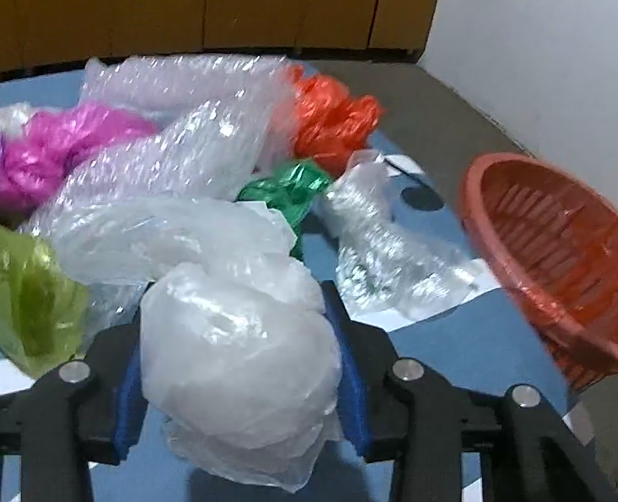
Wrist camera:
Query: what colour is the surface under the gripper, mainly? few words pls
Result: mostly blue, with some white
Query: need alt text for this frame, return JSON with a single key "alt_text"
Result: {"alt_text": "A two-fingered gripper around a crumpled white plastic bag, with more colourful plastic bags and bubble wrap behind it and a red plastic basket to the right."}
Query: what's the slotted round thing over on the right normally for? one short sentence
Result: It's a basket, normally used for holding or carrying things.
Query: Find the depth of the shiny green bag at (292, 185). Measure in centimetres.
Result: 25.2
